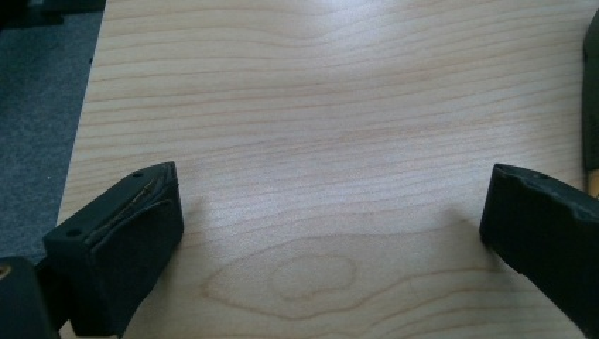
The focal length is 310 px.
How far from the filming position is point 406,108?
0.114 metres

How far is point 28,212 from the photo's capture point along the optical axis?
74.3 cm

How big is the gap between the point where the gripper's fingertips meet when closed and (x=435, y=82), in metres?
0.059

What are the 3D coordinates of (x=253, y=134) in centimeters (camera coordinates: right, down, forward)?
(-1.6, -1.2, 11.0)

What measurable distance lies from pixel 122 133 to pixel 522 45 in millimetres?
163

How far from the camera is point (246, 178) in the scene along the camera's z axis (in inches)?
4.04

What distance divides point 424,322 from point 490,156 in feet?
0.199

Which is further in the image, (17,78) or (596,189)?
(17,78)

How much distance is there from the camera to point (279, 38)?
0.129 meters

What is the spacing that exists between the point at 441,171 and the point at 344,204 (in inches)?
1.40

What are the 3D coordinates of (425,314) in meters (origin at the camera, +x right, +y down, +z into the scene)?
(0.036, 0.041, 0.085)

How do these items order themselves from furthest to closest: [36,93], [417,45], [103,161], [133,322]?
[36,93]
[417,45]
[103,161]
[133,322]

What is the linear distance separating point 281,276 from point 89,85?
0.105m

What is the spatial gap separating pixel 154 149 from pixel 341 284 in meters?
0.077

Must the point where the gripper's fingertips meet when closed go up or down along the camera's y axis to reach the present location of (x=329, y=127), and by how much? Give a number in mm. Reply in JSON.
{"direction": "up", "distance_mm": 21}

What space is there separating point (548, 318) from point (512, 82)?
0.084 m

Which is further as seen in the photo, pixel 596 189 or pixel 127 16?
pixel 127 16

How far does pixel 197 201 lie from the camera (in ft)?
0.326

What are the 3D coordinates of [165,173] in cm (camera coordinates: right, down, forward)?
(-3.4, 0.1, 7.9)

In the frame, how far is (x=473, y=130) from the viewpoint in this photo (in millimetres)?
110

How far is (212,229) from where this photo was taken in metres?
0.096

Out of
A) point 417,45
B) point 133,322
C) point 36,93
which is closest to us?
point 133,322

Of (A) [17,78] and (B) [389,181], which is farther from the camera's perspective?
(A) [17,78]

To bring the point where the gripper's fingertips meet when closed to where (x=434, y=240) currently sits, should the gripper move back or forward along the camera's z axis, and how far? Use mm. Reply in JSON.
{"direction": "back", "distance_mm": 19}

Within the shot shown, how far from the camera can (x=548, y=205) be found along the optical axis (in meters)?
0.061

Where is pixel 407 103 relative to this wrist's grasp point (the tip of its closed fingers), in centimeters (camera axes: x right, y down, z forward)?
(3.0, -3.1, 0.2)

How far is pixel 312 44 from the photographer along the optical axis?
0.127m
